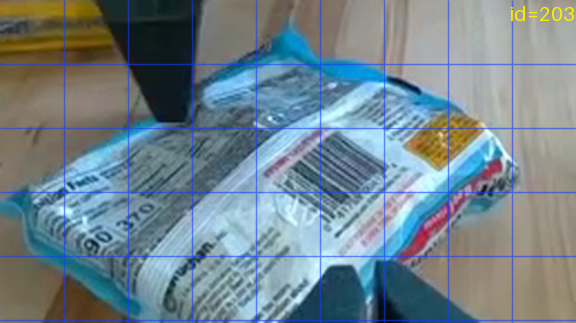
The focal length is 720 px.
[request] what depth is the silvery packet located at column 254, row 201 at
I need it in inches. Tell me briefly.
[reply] Estimated at 8.1 inches.
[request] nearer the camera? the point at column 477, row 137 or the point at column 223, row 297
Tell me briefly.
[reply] The point at column 223, row 297 is the nearer one.
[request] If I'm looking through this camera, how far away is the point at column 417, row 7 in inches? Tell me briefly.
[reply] That's 14.7 inches.
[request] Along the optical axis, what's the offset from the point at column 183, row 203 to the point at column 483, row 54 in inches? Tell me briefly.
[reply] My estimate is 5.4 inches.
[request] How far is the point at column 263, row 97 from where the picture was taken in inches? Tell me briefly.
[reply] About 9.9 inches from the camera.
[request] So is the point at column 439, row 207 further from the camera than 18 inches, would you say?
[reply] no
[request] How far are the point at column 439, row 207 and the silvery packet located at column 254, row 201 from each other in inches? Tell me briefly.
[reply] Approximately 2.2 inches.
